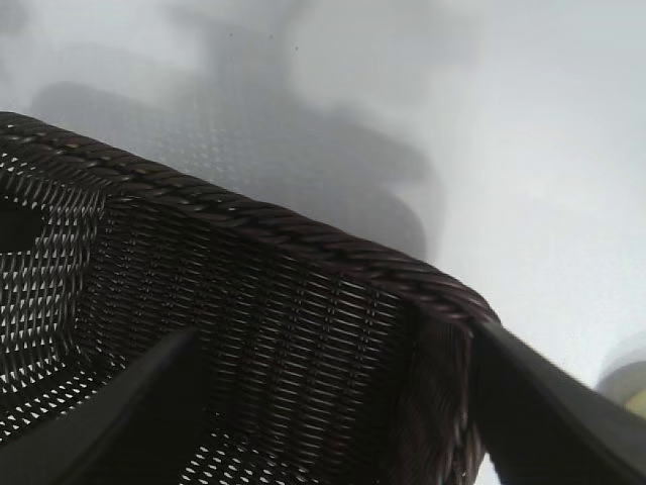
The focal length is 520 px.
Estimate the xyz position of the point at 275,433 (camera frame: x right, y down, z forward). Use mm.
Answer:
(-31, 122, 314)

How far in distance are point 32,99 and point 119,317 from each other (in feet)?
0.54

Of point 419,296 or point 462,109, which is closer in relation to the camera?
point 419,296

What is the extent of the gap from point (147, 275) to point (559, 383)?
11.46 inches

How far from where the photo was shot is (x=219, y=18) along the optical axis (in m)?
0.33

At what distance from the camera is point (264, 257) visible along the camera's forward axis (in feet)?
1.05

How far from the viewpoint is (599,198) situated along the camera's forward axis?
283 mm

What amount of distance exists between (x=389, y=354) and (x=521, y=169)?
5.08 inches

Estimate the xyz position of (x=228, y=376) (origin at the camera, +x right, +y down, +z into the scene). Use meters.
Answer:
(-0.061, 0.090, 0.321)

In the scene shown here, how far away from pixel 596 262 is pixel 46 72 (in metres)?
0.37

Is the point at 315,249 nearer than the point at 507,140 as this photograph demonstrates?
Yes

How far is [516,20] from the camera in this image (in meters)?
0.29

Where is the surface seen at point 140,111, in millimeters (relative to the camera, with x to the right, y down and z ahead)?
(-122, -78, 342)

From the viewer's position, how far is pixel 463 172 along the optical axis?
0.30m

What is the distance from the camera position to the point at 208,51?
0.33 m

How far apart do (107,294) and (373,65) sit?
0.737 ft

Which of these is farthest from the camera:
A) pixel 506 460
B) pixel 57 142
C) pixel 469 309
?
pixel 57 142

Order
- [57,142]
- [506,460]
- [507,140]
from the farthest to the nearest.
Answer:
[507,140]
[57,142]
[506,460]

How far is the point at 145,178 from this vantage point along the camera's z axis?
8.99 inches

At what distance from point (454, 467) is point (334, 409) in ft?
0.39

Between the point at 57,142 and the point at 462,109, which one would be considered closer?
the point at 57,142

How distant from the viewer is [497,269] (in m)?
0.29

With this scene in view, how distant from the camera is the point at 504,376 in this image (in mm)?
101
